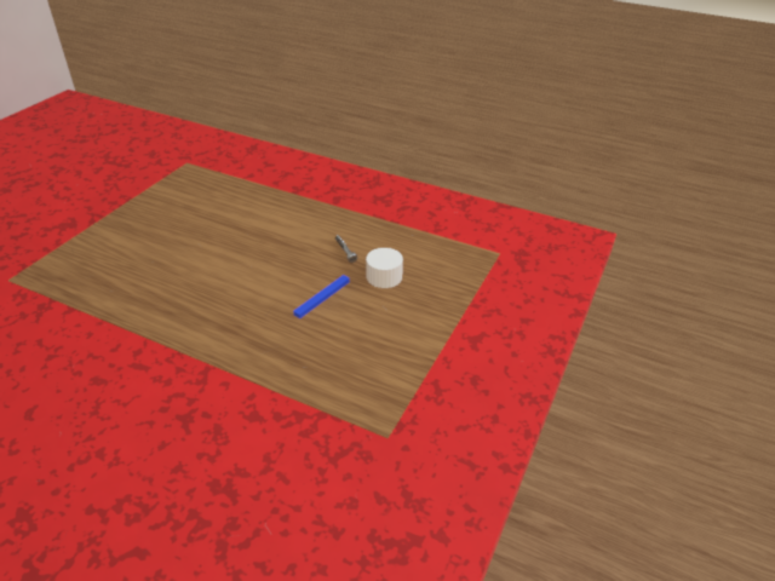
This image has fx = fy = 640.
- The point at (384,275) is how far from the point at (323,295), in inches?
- around 2.6 in
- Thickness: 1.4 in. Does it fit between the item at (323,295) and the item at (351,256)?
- no
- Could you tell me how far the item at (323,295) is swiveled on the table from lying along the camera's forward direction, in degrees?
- around 38°
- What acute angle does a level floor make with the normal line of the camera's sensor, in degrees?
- around 40°
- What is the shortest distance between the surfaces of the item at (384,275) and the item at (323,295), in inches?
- around 0.7 in
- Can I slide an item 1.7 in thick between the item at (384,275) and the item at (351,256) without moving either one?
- no
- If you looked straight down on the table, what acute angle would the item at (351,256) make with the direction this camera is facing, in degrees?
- around 27°
